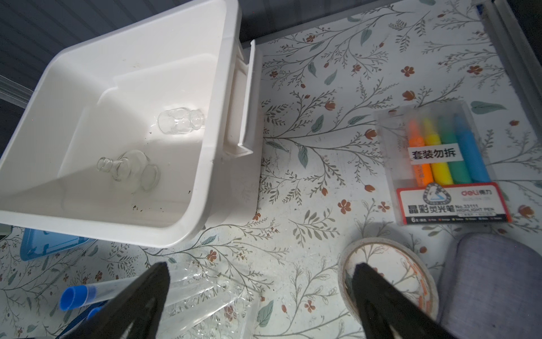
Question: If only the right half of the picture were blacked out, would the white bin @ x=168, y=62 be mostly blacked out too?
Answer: No

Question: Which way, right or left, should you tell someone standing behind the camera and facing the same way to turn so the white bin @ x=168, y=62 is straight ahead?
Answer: Left

